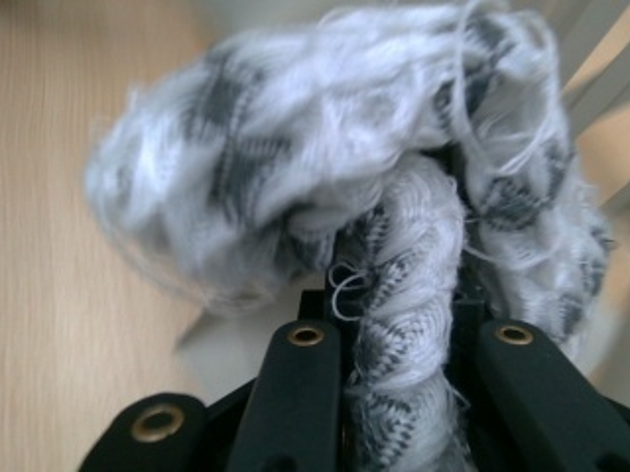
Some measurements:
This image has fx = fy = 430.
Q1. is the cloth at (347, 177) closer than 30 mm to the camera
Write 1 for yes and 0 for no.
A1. 0

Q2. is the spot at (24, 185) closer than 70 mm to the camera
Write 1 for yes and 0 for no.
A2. 0

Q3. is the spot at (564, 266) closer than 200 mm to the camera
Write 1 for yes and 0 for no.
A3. 1

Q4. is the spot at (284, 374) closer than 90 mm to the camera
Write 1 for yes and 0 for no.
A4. 1

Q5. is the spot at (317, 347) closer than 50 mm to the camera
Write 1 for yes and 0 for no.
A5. 0

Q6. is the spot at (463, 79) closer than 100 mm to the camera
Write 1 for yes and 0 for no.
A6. 1

